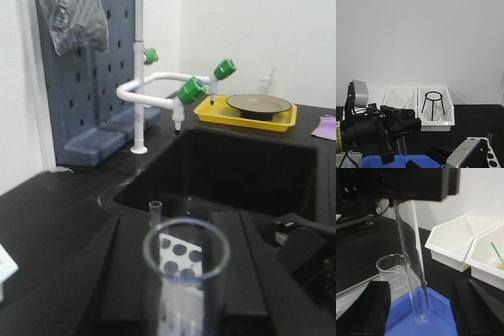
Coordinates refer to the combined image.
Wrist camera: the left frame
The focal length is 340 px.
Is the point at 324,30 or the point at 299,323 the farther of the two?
the point at 324,30

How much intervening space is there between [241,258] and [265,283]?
0.011 meters

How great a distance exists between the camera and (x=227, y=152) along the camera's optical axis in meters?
1.063

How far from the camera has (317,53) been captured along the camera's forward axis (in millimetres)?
1249

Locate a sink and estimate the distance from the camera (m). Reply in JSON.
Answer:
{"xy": [229, 168], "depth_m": 1.080}

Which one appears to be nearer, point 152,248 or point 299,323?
point 299,323

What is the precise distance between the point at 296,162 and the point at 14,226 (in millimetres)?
752

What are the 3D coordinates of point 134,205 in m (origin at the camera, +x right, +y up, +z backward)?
(-0.078, -0.086, -0.801)

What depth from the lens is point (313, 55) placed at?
4.121ft

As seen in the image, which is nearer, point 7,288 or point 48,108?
point 7,288

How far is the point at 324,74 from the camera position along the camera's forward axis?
1.267 meters

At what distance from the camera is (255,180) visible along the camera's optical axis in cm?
106.5

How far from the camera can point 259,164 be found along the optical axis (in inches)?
40.94

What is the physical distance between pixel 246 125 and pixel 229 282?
3.448 feet

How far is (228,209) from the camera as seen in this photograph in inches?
43.59

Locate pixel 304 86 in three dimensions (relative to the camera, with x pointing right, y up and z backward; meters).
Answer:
(0.525, 0.312, -1.311)

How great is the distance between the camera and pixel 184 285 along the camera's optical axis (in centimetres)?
8.6

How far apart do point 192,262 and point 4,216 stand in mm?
625
